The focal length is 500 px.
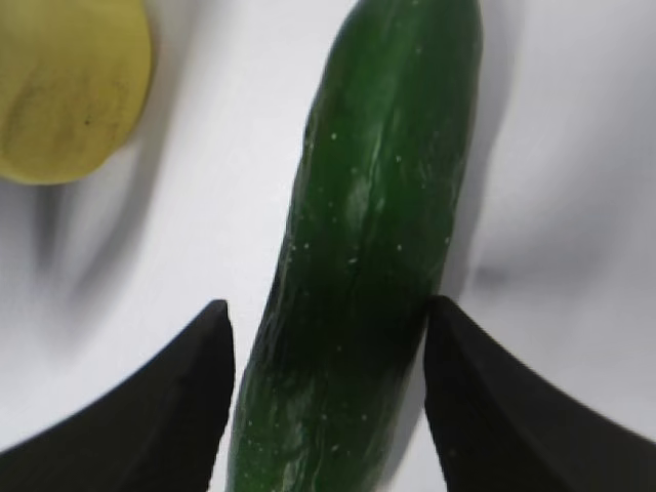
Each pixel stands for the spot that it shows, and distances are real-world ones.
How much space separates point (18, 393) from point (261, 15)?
0.614 feet

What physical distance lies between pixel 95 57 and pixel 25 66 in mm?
19

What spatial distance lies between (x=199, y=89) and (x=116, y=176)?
45 mm

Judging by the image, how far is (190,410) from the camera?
0.285 feet

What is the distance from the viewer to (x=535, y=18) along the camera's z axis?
0.126 meters

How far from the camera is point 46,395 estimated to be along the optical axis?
21.0 cm

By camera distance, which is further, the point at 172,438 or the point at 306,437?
the point at 306,437

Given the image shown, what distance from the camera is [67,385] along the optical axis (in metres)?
0.206

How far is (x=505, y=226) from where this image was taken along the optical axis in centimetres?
13.9

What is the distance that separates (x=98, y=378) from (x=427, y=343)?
5.79 inches

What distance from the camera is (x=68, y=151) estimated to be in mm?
140

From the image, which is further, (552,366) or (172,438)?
(552,366)

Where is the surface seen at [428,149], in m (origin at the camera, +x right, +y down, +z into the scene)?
(0.021, -0.016, 0.105)

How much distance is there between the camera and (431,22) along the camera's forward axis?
102mm

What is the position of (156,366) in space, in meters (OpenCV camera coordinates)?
(-0.030, 0.024, 0.087)

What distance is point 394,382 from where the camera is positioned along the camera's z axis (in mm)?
118

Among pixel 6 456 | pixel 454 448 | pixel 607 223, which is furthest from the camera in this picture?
pixel 607 223

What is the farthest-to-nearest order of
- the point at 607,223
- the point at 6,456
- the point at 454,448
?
the point at 607,223 → the point at 454,448 → the point at 6,456

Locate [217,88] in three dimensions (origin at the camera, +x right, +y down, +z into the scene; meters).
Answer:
(-0.035, -0.043, 0.155)

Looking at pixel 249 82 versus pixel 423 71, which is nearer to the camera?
pixel 423 71

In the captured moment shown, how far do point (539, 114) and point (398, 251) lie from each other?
5.7cm

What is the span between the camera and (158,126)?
16.4 centimetres
